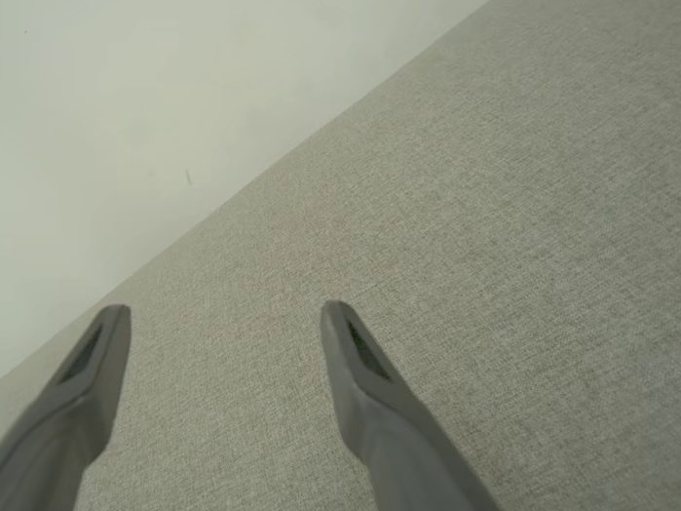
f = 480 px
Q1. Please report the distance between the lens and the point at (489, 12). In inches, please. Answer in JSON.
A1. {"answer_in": 17.0}

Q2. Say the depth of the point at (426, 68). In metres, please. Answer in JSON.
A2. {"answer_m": 0.409}

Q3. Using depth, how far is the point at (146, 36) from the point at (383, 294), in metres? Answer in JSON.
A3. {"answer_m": 0.461}

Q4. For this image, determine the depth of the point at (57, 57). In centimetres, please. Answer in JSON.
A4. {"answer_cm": 51.8}

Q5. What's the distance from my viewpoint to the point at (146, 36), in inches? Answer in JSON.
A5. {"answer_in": 21.0}

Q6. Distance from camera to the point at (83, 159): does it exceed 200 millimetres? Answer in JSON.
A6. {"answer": true}

